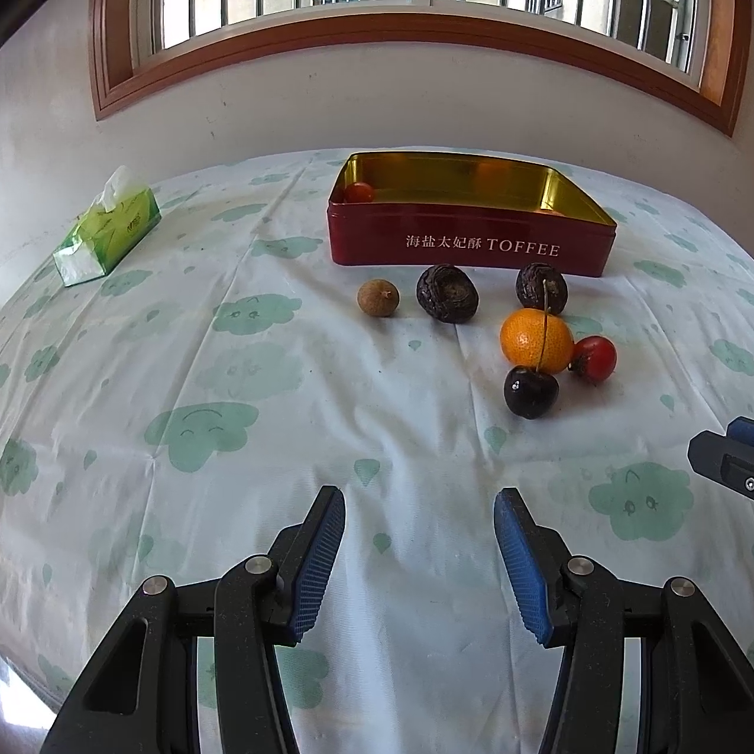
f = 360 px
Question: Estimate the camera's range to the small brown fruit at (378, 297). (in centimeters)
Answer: 21.1 centimeters.

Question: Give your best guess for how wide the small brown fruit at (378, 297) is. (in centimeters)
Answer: 2.6 centimeters.

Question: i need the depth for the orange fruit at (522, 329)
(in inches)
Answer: 7.1 inches.

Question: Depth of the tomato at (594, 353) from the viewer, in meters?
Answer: 0.185 meters.

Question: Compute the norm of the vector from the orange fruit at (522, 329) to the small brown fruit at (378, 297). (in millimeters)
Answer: 87 millimeters.

